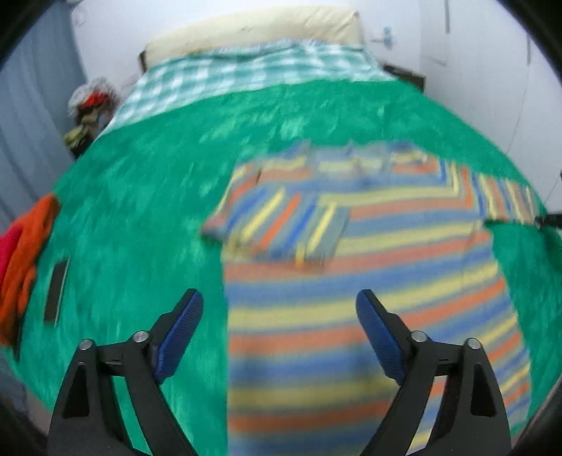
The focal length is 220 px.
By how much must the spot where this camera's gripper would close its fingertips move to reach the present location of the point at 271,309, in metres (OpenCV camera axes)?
(-0.006, 0.046, 0.082)

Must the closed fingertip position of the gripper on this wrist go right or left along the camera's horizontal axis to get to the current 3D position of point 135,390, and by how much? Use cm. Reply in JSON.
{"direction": "left", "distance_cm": 4.3}

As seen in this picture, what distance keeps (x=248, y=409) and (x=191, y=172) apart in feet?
1.318

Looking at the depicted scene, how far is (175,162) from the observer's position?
17.37 inches

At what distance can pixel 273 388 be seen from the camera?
0.528 feet

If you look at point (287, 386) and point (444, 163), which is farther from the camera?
point (444, 163)

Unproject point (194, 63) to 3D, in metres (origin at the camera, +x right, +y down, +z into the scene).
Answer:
(-0.545, -1.106, 1.024)

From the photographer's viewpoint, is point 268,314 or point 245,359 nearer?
point 245,359

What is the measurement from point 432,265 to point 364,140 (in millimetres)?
287

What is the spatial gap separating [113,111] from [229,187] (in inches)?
85.88

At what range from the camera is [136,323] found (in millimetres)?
210

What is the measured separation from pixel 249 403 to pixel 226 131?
1.837ft

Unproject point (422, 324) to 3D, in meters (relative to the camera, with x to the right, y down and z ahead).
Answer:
(0.151, 0.098, 0.175)

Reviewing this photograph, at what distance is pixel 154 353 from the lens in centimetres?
6.1

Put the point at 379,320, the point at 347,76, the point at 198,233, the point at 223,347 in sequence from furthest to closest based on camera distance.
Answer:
the point at 347,76
the point at 198,233
the point at 223,347
the point at 379,320

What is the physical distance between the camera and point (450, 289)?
0.620 feet

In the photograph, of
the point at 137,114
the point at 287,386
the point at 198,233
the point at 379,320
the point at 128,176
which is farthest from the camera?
the point at 137,114

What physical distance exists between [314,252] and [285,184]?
130mm

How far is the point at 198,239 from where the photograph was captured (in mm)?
284

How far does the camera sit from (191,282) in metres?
0.243

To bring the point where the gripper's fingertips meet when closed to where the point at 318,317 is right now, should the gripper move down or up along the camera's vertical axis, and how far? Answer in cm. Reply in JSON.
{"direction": "down", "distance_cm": 5.1}

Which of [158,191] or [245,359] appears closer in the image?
[245,359]

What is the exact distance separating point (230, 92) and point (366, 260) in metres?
0.978

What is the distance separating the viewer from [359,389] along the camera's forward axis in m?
0.149

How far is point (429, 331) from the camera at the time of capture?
16.8cm

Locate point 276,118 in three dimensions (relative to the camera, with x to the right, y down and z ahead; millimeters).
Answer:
(-3, -302, 519)

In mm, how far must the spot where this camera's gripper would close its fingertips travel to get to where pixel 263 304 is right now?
97
